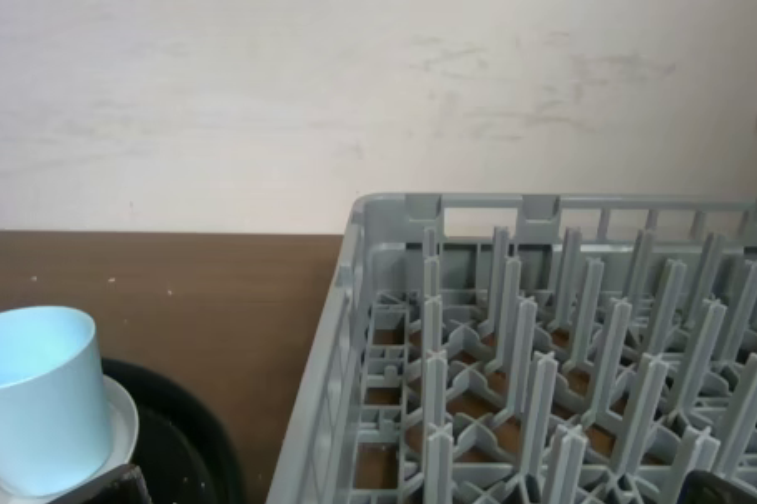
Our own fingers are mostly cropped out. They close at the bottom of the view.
Operator: Along the direction of approach, how far does the blue cup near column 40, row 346 lie ahead of the tips (inches)?
Robot: 7.6
Operator: Side of the blue cup with respect to the end effector: left or right?
Robot: left
